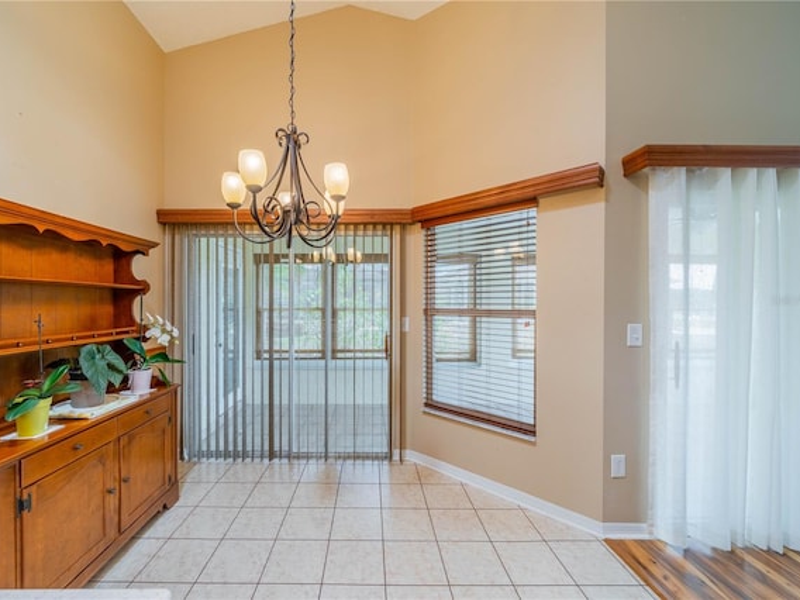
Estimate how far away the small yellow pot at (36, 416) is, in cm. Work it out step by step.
Endpoints: (39, 399), (39, 437)
Actual span ≈ 17.3 cm
Span in the image = 437 - 399 = 38 px
Focal length ≈ 370 px
Depth = focal length × actual span / span in the image = 370 × 17.3 / 38 = 168.4 cm
